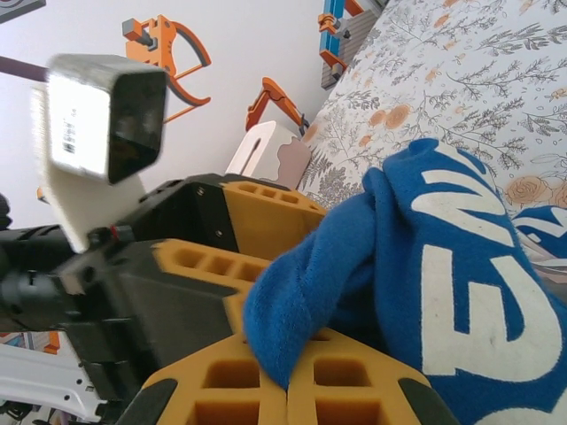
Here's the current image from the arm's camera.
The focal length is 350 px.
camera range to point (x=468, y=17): 45.5 cm
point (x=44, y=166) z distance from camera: 13.6 cm
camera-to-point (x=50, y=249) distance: 16.2 cm
